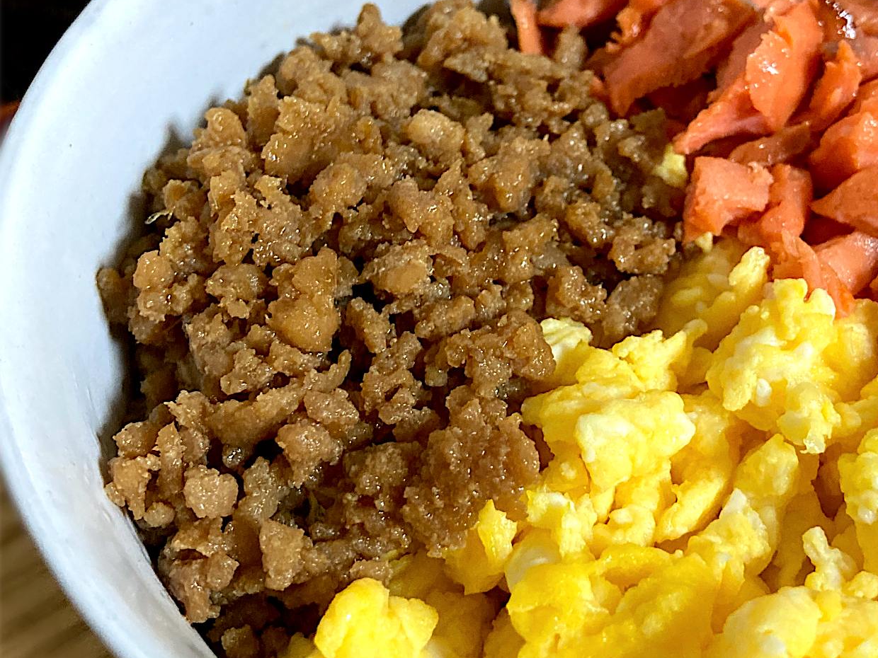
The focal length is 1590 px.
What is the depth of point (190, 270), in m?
0.198
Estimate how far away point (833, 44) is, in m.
0.217
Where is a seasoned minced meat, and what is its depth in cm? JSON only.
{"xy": [366, 308], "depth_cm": 19.6}
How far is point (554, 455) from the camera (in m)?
0.196
